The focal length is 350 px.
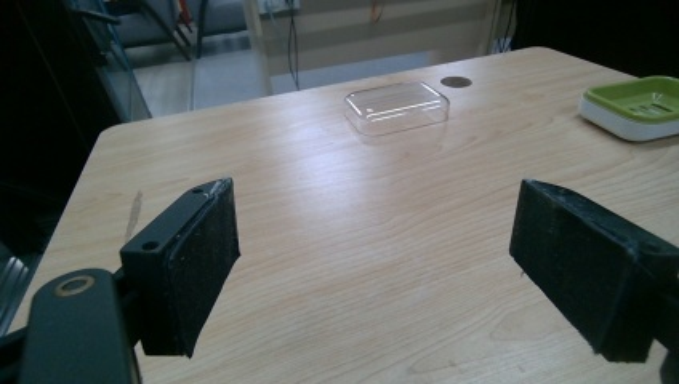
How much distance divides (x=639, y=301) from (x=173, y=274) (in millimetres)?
90

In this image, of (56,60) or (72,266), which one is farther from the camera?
(56,60)

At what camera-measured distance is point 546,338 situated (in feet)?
0.74

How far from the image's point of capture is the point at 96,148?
1.582 feet

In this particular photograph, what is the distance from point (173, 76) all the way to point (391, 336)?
296.9 centimetres

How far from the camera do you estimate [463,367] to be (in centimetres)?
21.5

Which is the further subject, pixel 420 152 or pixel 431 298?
pixel 420 152

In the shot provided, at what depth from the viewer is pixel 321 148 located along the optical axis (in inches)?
17.18

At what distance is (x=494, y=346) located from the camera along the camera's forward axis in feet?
0.73

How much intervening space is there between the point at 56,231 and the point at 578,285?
0.43 metres

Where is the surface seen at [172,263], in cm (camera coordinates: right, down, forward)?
(-3.2, 1.3, 6.6)

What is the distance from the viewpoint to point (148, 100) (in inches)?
91.96

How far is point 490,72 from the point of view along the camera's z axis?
58.3 centimetres

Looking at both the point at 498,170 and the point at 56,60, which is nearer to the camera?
the point at 498,170

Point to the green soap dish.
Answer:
[636, 106]

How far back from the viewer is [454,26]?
1.55m

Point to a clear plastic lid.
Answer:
(396, 106)

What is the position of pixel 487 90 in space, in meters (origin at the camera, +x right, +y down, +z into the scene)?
(0.227, -0.156, 0.531)

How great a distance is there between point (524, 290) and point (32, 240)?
5.353 feet
